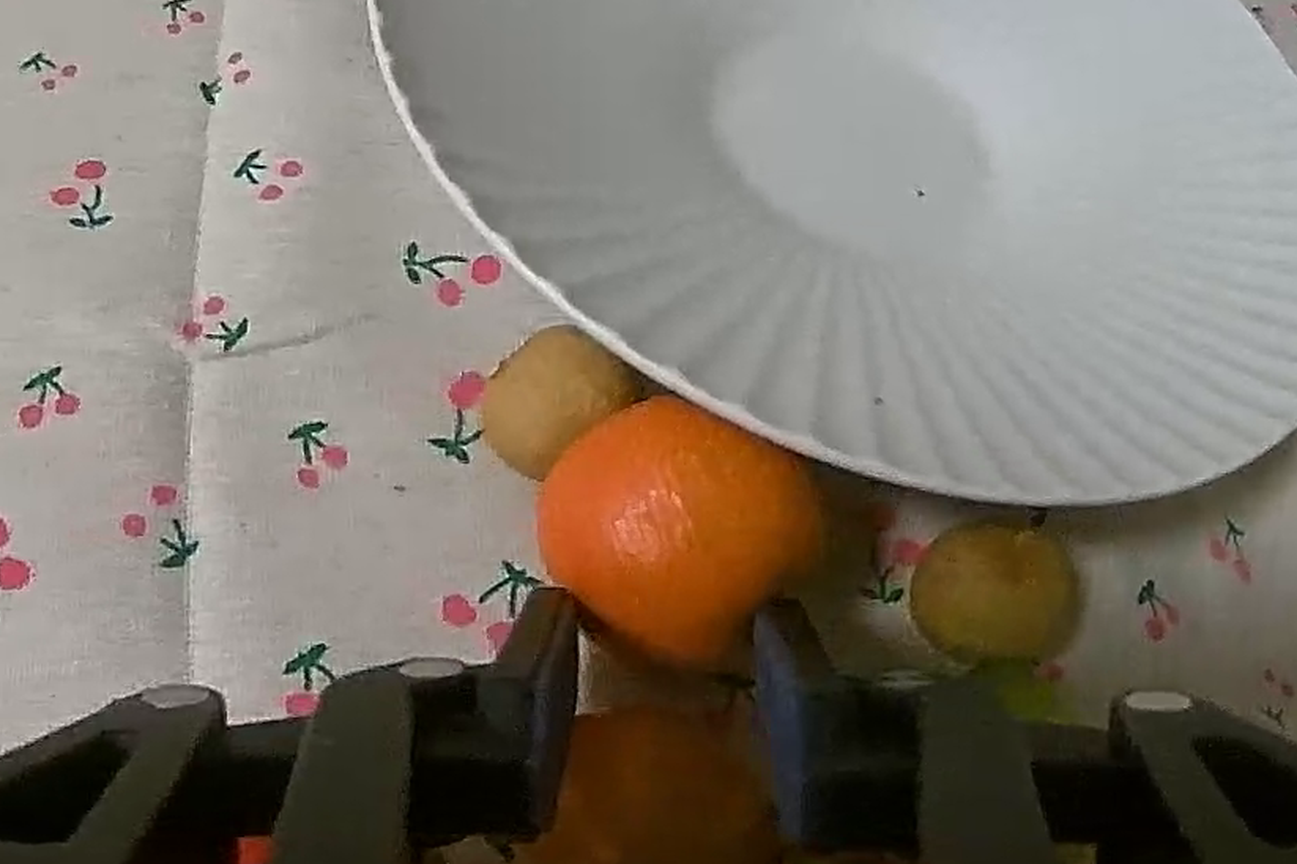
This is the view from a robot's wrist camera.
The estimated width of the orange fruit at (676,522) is 0.03 meters.
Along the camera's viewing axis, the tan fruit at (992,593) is 0.18 meters out.
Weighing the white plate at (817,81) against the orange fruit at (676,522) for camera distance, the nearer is the orange fruit.
